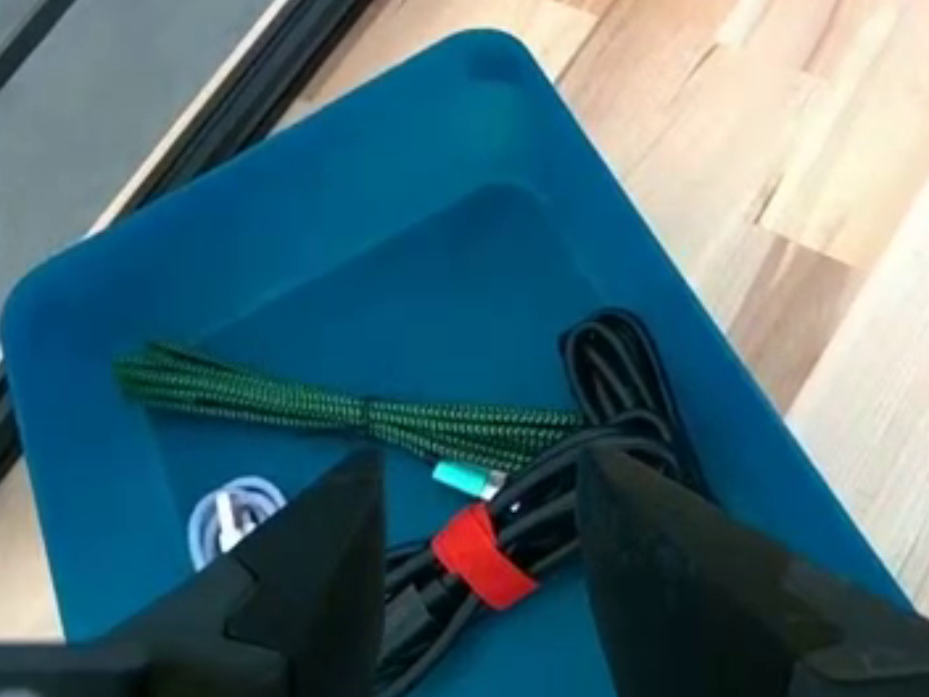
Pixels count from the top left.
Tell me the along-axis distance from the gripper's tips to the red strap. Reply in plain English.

10.4cm or so.

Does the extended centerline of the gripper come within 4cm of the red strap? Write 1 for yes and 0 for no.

0

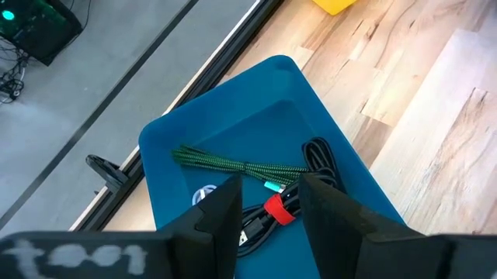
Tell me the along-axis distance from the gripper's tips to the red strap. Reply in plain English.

10.3cm or so.

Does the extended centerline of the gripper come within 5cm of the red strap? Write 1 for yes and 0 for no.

0

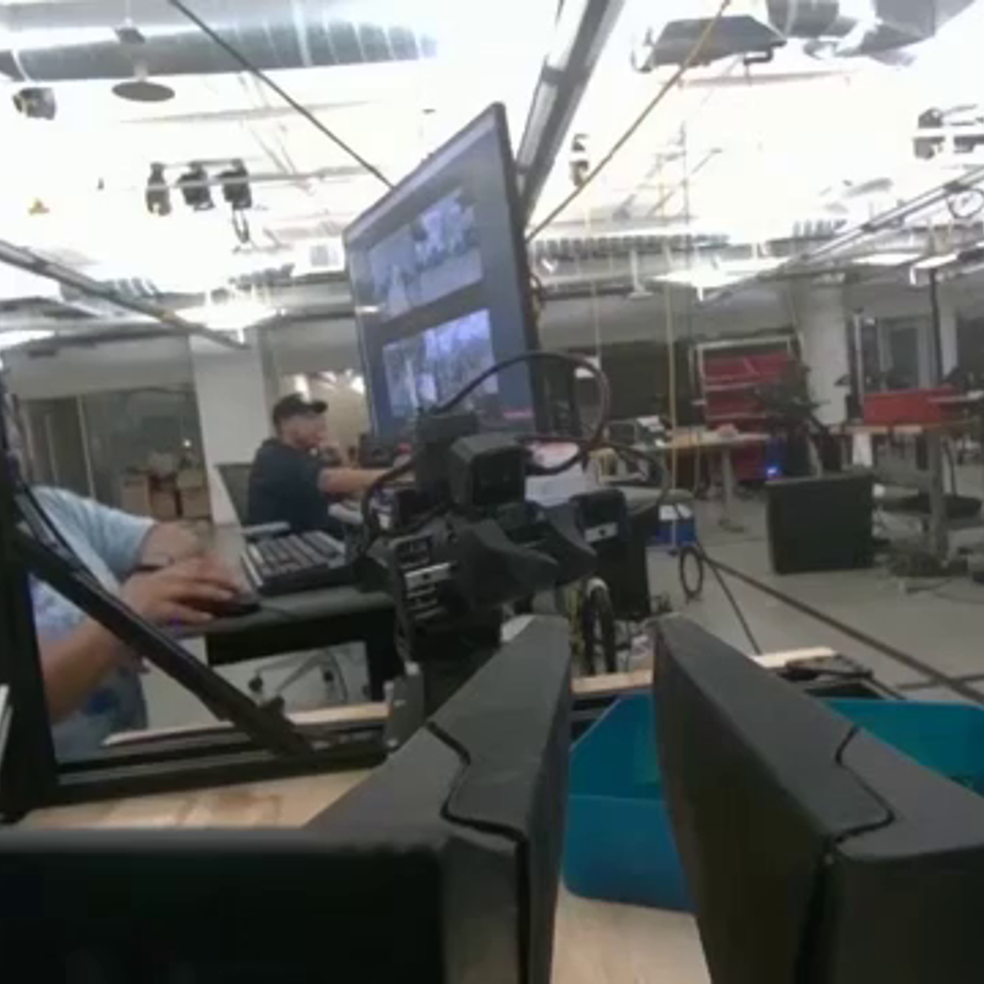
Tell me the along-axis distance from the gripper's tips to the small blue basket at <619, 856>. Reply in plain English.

30.7cm or so.

